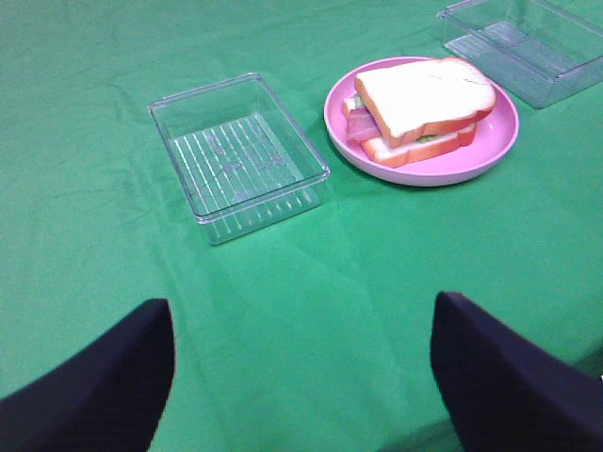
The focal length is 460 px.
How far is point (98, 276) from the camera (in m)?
0.43
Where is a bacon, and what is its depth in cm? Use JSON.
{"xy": [363, 129], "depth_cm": 50.7}
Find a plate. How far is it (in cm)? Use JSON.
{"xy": [467, 162], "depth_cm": 50.1}
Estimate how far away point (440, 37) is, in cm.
67.7
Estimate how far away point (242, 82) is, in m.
0.55
